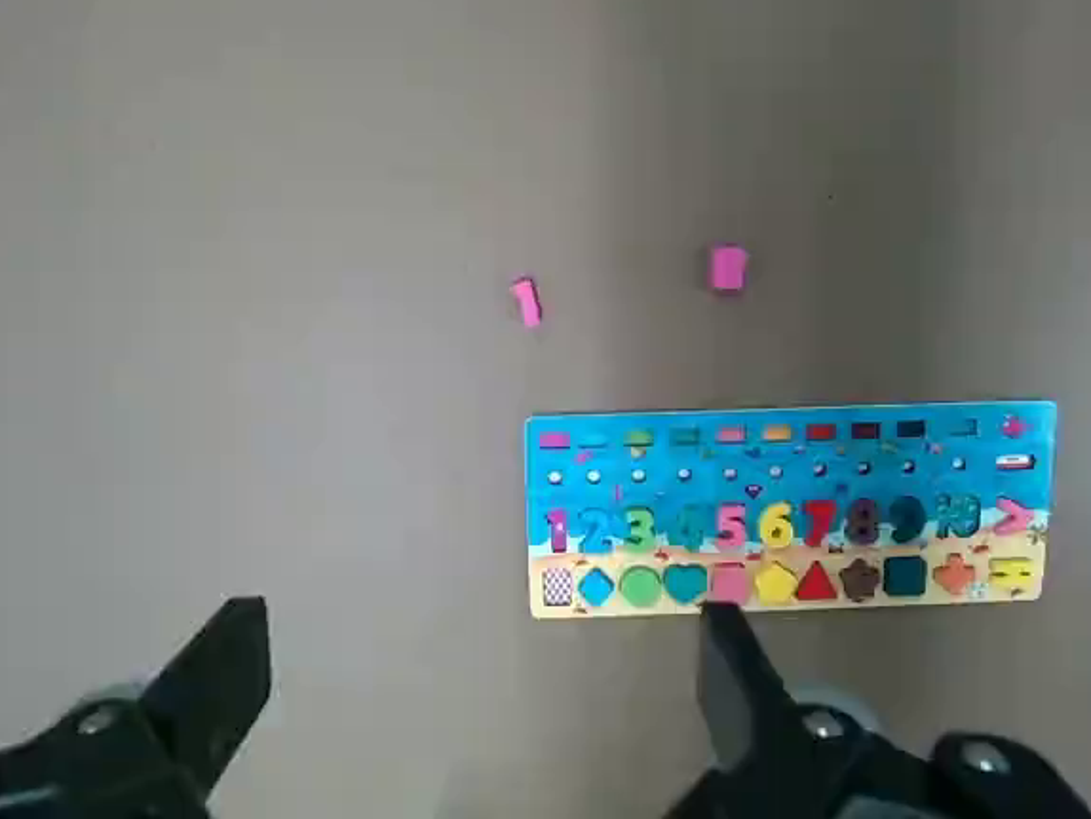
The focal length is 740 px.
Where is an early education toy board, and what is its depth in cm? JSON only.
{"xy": [894, 504], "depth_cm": 63.4}
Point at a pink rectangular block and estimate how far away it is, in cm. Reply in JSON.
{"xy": [728, 259], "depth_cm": 59.3}
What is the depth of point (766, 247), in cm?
60.3
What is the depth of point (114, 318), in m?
0.61
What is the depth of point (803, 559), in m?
0.64
